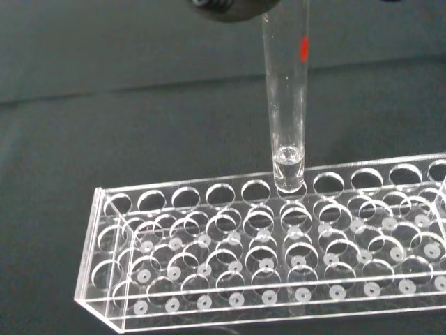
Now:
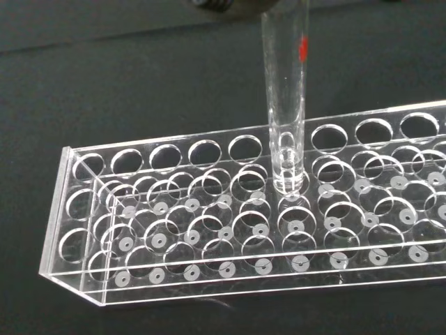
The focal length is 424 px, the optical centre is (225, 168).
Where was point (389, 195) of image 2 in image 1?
[380, 235]
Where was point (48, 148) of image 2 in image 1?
[72, 187]
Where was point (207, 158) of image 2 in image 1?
[218, 198]
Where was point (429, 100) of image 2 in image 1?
[414, 154]
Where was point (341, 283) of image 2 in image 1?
[339, 313]
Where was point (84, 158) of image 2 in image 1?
[113, 198]
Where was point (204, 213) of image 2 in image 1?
[218, 248]
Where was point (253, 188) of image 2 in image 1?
[260, 226]
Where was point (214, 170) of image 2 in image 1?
[226, 210]
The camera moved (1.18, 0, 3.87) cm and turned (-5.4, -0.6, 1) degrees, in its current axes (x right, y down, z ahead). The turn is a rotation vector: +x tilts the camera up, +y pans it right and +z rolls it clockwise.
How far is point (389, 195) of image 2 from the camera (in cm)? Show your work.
In image 1: (380, 235)
Lens distortion: small
Without the rotation = (380, 235) rotated by (5.4, 0.6, -1) degrees = (384, 192)
Shift in x = 384 - 389 = -5 px, too small to triangulate
Depth by eye ≈ 27.9 cm
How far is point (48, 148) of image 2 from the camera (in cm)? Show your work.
In image 1: (72, 187)
Lens distortion: small
Without the rotation = (72, 187) rotated by (5.4, 0.6, -1) degrees = (77, 150)
Shift in x = 77 - 48 = 29 px
Pixels from centre = 77 - 225 = -148 px
Depth = (focal length × move right - pixels from centre × move ahead) / shift = (424 × 1.18 - (-148) × 3.87) / 29 = (500.32 - (-572.76)) / 29 = 1073.08 / 29 = 37.0 cm
